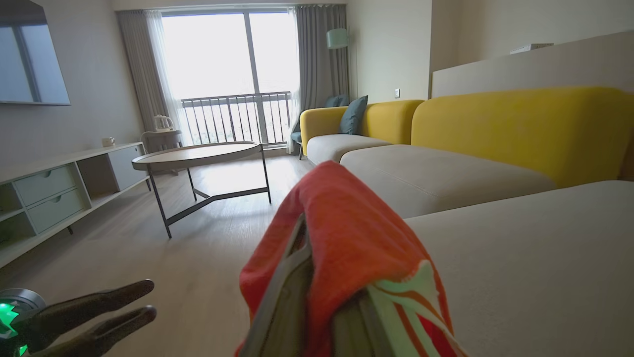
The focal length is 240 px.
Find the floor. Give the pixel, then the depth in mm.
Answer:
[218,184], 2362 mm

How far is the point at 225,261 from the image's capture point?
1.141 metres

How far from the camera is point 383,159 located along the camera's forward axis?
1.314 meters

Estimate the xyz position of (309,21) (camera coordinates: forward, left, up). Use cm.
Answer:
(331.5, 9.1, 212.8)

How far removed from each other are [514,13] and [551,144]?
1212mm

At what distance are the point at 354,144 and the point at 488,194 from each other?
46.48 inches

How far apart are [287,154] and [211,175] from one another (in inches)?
45.56

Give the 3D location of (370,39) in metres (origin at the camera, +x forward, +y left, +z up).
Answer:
(2.850, -0.640, 1.612)

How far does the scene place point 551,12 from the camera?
1319 mm

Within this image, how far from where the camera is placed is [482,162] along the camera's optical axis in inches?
41.62

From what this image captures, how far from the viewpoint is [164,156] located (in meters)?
1.432

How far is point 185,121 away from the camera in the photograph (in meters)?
3.361

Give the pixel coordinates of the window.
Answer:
(228, 65)

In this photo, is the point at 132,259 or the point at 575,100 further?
the point at 132,259

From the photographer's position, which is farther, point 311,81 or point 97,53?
point 311,81

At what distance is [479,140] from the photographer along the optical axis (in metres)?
1.200

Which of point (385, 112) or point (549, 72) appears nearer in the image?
point (549, 72)

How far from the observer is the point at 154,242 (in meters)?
1.385

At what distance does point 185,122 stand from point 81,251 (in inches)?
93.38
